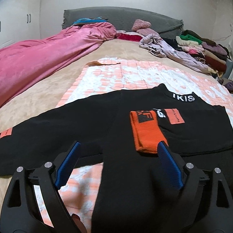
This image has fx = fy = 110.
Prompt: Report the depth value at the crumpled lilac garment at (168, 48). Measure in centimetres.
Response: 73.1

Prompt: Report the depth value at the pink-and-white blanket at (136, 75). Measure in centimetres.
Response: 38.9

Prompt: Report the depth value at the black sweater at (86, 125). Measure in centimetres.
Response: 19.4

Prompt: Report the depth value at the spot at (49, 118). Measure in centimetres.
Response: 20.0

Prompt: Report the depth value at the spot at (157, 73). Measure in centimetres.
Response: 43.2

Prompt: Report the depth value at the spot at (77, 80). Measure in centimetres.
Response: 32.9

